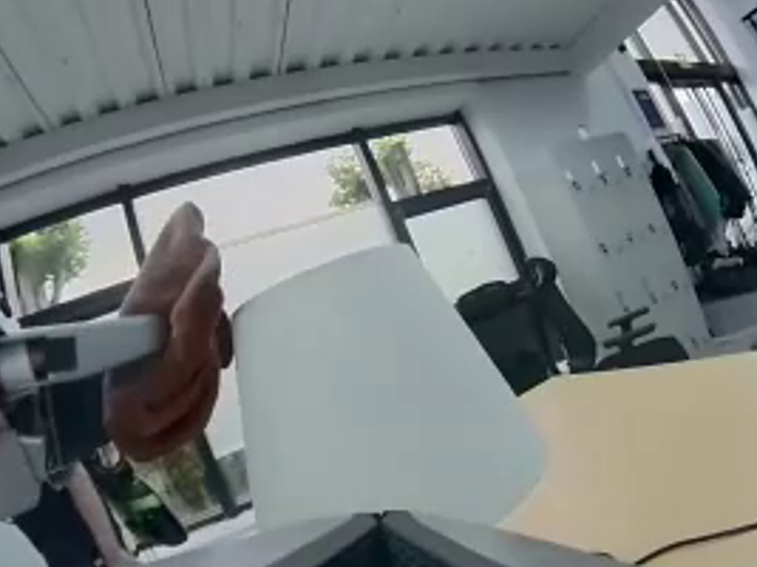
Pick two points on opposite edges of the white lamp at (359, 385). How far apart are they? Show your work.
Actual span ≈ 15.8 cm
Edge pixels: (243, 389), (504, 382)
Span in the image = √((504 − 243)² + (389 − 382)²) = 261 px
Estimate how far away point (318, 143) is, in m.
2.85
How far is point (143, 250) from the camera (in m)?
2.36
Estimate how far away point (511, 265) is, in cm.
309.8
